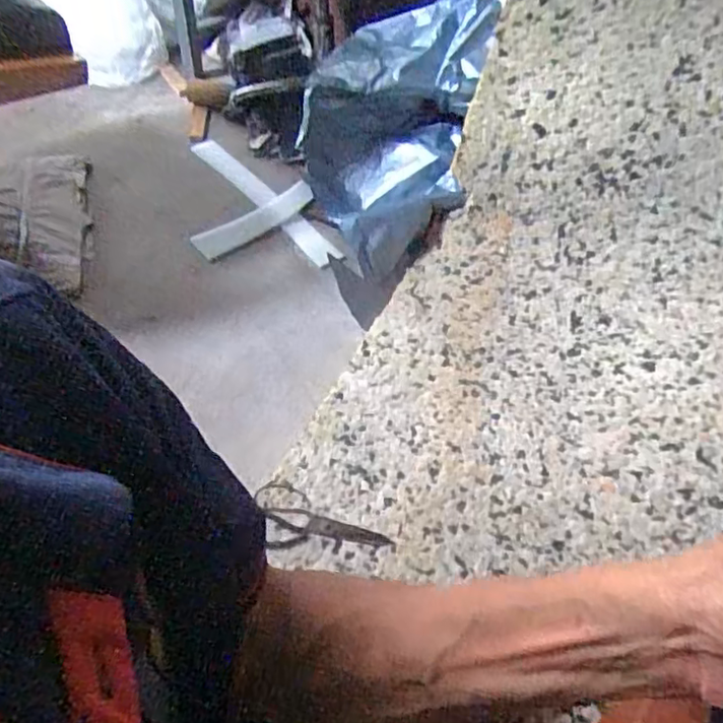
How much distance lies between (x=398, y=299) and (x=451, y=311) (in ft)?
0.346

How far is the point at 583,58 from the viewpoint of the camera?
116.6cm

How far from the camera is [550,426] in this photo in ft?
3.499

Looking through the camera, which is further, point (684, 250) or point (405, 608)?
point (684, 250)

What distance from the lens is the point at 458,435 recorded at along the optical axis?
1049 mm

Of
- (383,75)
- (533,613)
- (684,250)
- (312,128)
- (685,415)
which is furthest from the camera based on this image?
(312,128)

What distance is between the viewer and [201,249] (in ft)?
4.565

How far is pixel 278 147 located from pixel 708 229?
0.980 meters

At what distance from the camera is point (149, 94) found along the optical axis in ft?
5.713

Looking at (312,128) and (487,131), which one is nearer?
(487,131)

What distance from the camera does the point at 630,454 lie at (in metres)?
1.020

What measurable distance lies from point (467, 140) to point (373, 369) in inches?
19.33

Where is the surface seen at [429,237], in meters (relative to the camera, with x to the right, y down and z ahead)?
(0.136, -0.251, 1.274)

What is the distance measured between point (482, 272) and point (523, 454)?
0.395 metres

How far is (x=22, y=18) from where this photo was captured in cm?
97.1

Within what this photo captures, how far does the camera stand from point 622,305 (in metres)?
1.177

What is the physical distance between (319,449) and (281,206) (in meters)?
0.651

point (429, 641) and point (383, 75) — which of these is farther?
point (383, 75)

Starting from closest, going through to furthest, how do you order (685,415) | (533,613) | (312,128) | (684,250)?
1. (533,613)
2. (685,415)
3. (684,250)
4. (312,128)

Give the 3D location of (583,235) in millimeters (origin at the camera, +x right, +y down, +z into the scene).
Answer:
(424, -242, 1206)

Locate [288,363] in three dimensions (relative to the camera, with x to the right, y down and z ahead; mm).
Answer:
(-138, 3, 1202)

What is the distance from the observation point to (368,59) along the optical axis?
51.56 inches

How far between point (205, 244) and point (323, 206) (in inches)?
10.83
